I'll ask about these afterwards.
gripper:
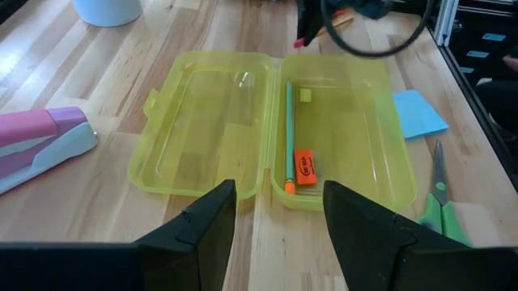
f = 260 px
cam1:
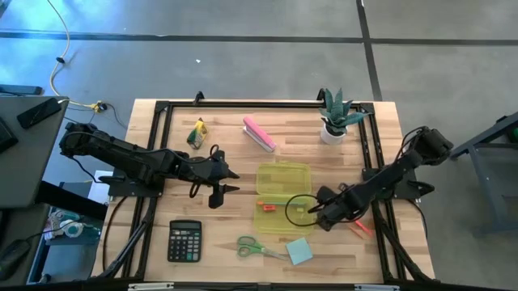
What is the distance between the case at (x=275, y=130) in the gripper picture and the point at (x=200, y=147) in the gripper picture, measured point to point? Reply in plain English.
The real-world distance between the case at (x=275, y=130) in the gripper picture and the point at (x=200, y=147) in the gripper picture is approximately 92 millimetres.

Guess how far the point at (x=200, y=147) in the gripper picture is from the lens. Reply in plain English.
Looking through the camera, the point at (x=200, y=147) in the gripper picture is about 305 millimetres away.

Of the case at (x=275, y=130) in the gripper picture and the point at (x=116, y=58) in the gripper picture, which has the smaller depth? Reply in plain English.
For the case at (x=275, y=130) in the gripper picture versus the point at (x=116, y=58) in the gripper picture, closer to the camera is the case at (x=275, y=130) in the gripper picture.

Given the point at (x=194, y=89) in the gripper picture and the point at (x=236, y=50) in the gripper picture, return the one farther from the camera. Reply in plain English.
For the point at (x=194, y=89) in the gripper picture versus the point at (x=236, y=50) in the gripper picture, the deeper object is the point at (x=236, y=50) in the gripper picture.

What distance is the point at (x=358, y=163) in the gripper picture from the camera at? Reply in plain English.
The range from the camera to the point at (x=358, y=163) in the gripper picture is 310 millimetres.

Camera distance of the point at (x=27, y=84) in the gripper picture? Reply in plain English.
The distance from the camera to the point at (x=27, y=84) in the gripper picture is 333 millimetres.

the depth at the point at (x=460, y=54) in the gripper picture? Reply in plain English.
The camera is separated from the point at (x=460, y=54) in the gripper picture by 590 millimetres.

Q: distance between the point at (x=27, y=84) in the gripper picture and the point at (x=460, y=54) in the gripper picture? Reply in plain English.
The real-world distance between the point at (x=27, y=84) in the gripper picture and the point at (x=460, y=54) in the gripper picture is approximately 809 millimetres.

